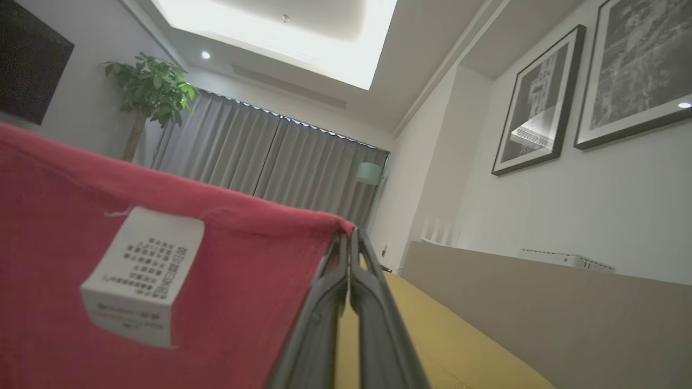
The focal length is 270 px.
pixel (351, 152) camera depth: 3.67 metres
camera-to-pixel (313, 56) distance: 2.73 metres
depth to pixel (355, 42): 2.36 metres
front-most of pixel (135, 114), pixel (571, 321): Pixel (571, 321)
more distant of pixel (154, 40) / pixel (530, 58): Pixel (154, 40)
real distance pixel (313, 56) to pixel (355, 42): 0.57 metres
